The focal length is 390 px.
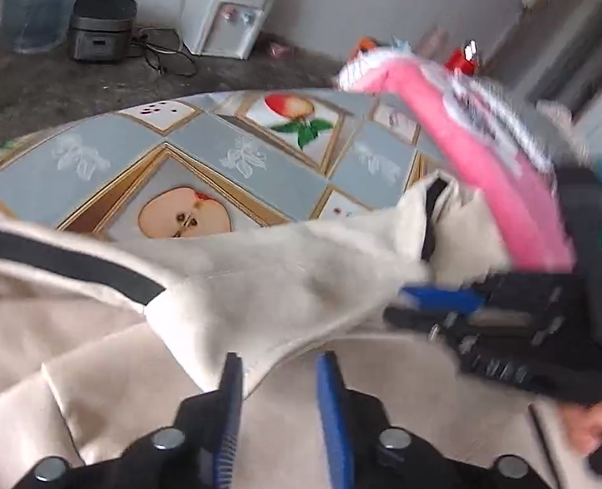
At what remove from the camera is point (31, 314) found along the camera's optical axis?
16.6 centimetres

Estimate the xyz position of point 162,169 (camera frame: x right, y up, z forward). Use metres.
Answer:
(-0.109, 0.061, 0.291)

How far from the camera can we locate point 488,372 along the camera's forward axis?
0.170 meters

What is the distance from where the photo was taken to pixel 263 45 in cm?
176.2

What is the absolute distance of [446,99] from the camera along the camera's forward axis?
57.7 cm

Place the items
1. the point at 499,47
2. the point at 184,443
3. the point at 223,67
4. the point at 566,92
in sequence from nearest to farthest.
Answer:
the point at 184,443
the point at 223,67
the point at 499,47
the point at 566,92

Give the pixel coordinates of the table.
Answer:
[275,169]

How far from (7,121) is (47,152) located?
860 mm

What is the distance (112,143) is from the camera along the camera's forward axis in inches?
11.24

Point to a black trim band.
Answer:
(54, 258)

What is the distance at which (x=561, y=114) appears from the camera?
3.706ft

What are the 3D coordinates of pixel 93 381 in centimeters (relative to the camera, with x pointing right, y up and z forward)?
(-9.7, -6.4, 15.7)

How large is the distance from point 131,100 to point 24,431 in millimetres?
1167

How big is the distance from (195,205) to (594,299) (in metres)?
0.259

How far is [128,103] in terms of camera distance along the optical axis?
41.84 inches

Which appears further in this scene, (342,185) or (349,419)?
(342,185)

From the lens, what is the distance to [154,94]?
1.141 meters

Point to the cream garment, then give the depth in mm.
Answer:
[98,353], 165 mm

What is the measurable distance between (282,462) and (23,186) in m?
0.250

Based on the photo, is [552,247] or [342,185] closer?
[342,185]
